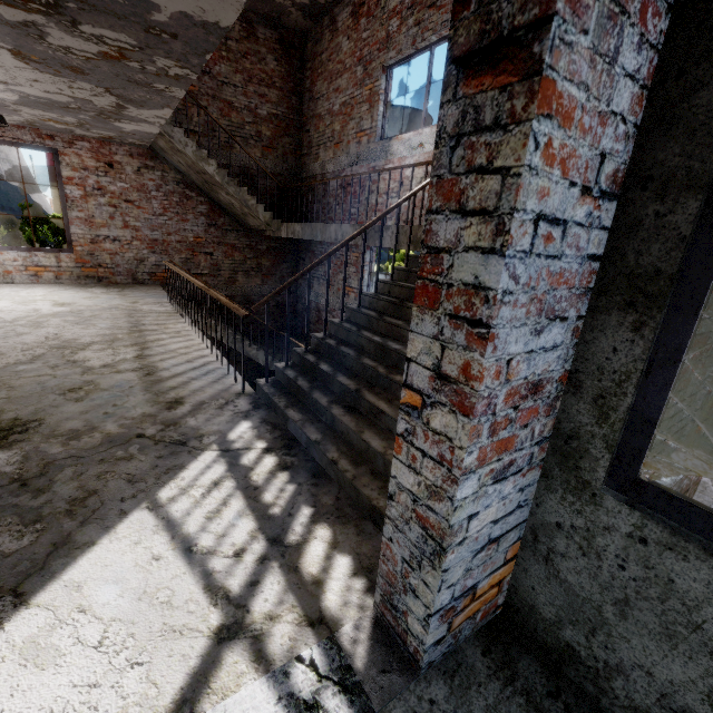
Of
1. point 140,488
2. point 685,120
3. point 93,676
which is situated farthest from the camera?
point 140,488

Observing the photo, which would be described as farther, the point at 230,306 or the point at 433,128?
the point at 433,128

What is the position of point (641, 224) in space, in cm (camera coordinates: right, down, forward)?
(85, -39, 106)

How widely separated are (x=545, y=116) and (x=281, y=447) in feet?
8.16

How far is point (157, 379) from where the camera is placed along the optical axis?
3715 mm

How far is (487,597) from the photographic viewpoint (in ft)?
4.90

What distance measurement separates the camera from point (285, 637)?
144 cm

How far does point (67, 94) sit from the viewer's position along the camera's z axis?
5156mm

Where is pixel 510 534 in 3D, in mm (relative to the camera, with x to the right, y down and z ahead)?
(618, 712, 1428)

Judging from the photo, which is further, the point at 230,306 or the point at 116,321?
the point at 116,321

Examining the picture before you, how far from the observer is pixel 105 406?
10.2 ft

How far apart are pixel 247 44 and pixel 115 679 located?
474 inches

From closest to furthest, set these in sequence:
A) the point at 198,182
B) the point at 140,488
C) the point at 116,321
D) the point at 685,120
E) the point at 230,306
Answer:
the point at 685,120
the point at 140,488
the point at 230,306
the point at 116,321
the point at 198,182

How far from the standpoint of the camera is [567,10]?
29.4 inches

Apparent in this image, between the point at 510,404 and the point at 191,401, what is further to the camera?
the point at 191,401

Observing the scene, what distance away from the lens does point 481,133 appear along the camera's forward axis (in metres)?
0.89

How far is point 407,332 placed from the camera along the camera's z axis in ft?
10.2

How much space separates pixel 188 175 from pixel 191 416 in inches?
317

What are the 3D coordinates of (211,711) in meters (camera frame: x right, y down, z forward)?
(-0.49, 1.19, 1.20)

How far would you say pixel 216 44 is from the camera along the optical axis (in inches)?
133

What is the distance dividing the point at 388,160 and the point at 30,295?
7608 millimetres

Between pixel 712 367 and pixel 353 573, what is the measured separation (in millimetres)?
2928

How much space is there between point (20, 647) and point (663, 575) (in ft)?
7.39
